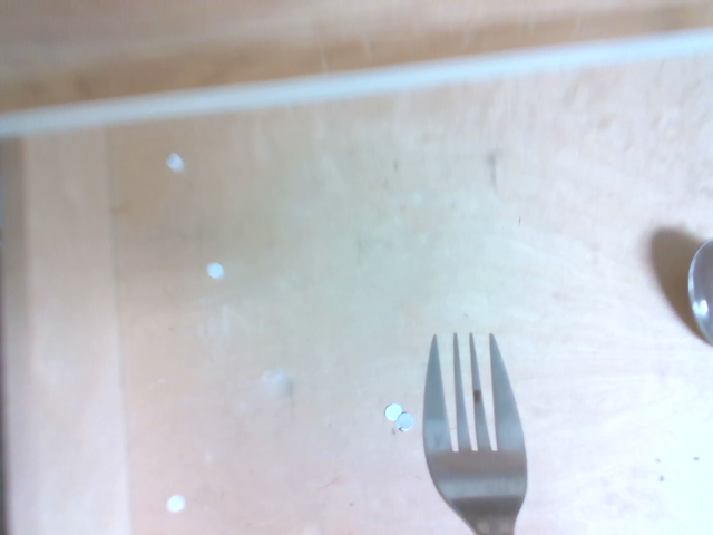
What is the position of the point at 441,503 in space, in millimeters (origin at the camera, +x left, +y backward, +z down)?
(-42, -339, 121)

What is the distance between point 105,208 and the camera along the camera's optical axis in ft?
1.173

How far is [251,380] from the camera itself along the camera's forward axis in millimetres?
349

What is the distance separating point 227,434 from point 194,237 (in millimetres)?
103

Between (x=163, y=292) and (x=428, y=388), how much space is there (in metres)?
0.146

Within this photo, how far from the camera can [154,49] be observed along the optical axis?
1.192 ft

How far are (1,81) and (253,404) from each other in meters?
0.219

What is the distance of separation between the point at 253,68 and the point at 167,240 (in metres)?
0.103

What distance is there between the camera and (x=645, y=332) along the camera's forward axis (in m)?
0.343

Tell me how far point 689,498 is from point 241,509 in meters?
0.220

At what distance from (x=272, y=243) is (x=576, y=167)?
0.163 metres

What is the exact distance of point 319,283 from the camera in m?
0.352

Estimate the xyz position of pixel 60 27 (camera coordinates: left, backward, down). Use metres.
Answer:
(0.155, -0.356, -0.122)

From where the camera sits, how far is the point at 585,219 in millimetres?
350

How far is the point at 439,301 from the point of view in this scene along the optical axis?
349mm

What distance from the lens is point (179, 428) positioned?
34.7 centimetres

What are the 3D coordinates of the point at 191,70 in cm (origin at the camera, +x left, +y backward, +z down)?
(8.9, -36.5, -10.2)

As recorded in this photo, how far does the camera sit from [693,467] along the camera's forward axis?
0.334 metres
